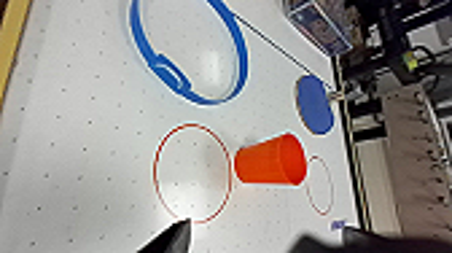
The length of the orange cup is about 4in.
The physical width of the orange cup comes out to 2in.
